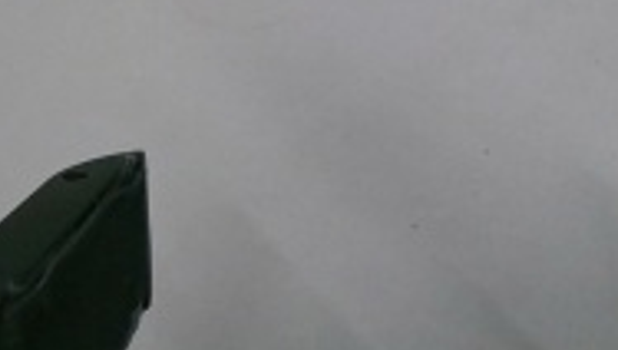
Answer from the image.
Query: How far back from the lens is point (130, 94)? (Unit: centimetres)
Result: About 15.9cm
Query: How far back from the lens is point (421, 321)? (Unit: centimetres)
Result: About 12.5cm
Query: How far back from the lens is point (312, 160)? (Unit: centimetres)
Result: About 14.6cm
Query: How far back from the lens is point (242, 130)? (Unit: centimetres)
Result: About 15.2cm
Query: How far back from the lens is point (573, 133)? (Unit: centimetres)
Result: About 14.6cm
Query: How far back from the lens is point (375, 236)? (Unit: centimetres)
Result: About 13.6cm
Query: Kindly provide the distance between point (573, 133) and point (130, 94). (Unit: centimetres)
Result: About 9.5cm
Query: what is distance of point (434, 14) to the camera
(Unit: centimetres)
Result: About 16.8cm
